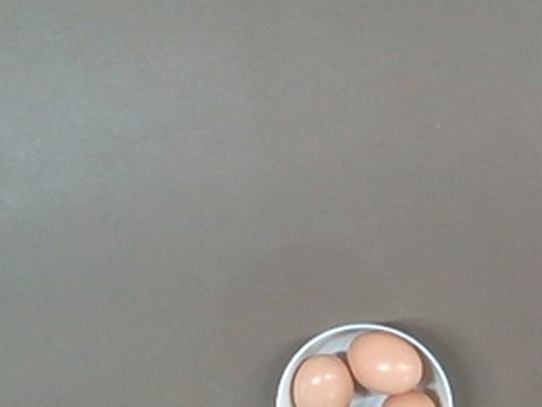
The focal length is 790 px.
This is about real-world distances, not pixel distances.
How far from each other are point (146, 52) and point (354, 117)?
0.500 feet

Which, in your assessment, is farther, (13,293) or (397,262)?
(13,293)

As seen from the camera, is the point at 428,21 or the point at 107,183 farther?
the point at 107,183

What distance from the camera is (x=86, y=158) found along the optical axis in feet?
1.955

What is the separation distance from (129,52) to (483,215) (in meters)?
0.272

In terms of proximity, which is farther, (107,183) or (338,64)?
(107,183)

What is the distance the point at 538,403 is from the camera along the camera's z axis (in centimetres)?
54.1

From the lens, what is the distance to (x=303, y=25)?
55.9 cm

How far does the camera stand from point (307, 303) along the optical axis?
570 millimetres

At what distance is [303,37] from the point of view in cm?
55.9

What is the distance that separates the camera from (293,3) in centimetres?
56.0

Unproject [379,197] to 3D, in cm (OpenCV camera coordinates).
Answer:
(7.7, -0.4, 55.5)

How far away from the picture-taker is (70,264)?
0.604 m

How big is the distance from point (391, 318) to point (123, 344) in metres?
0.197

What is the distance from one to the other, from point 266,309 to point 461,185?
0.542 ft

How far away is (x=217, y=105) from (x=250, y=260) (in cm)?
11.1

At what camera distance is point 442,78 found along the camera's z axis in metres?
0.542

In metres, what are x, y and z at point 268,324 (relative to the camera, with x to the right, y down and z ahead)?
(0.000, 0.088, 0.577)

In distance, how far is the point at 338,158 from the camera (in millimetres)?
560

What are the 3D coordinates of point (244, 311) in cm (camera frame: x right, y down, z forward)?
(-1.8, 7.9, 58.0)

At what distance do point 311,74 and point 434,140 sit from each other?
0.096 metres
